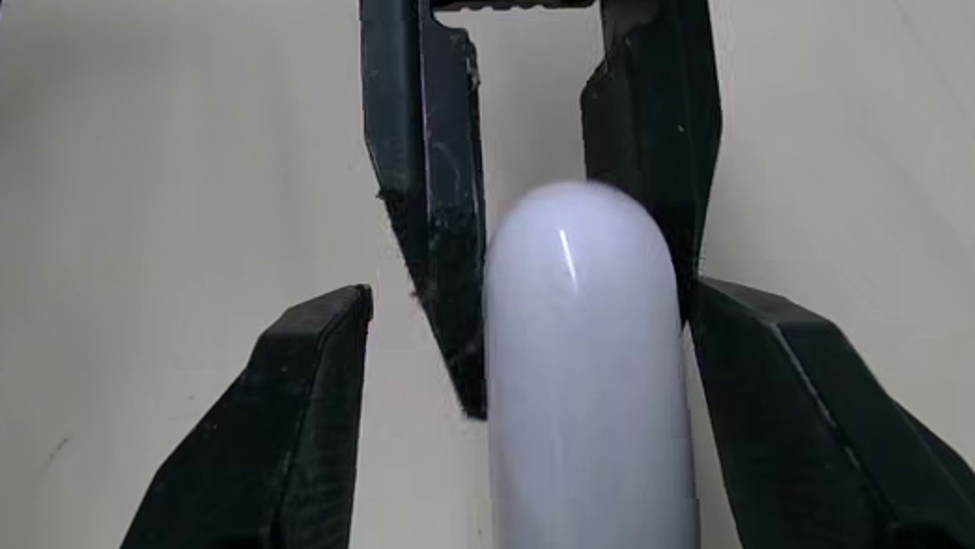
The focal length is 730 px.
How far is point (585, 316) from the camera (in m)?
0.08
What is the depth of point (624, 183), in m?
0.11
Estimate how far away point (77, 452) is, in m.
0.22
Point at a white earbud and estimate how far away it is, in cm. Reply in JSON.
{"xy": [589, 426], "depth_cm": 7.7}
